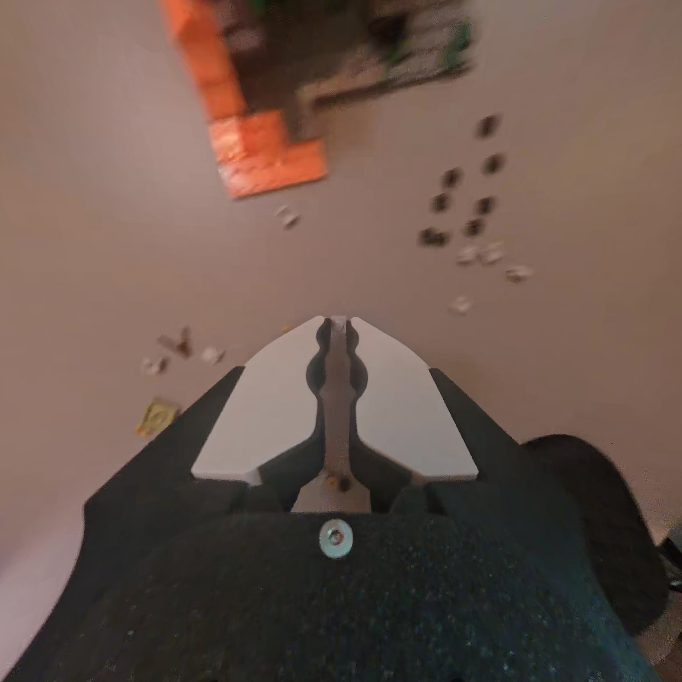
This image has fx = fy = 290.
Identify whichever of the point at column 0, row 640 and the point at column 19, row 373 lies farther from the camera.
point at column 0, row 640
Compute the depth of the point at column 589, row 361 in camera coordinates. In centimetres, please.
18.0
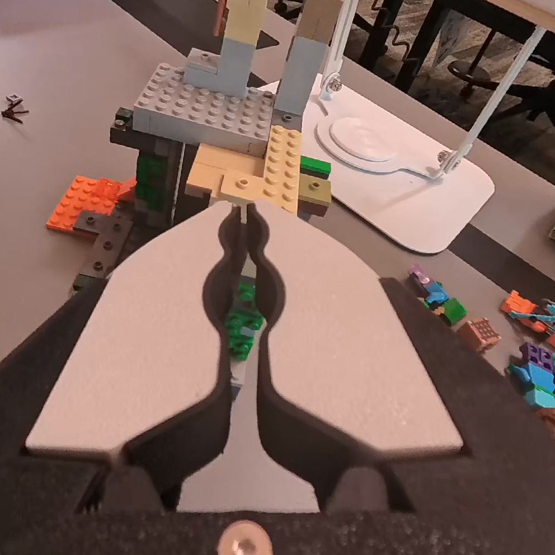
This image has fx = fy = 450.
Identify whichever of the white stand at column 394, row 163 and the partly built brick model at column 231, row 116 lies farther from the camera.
white stand
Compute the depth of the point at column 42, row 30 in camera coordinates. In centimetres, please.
39.4
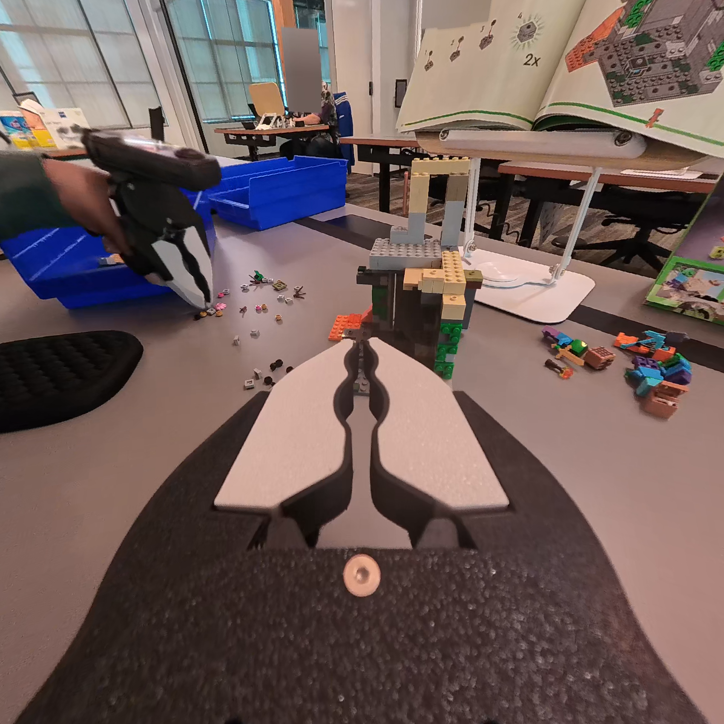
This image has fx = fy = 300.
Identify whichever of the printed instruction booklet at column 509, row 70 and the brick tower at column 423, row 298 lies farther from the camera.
printed instruction booklet
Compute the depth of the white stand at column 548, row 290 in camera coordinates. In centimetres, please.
40.7
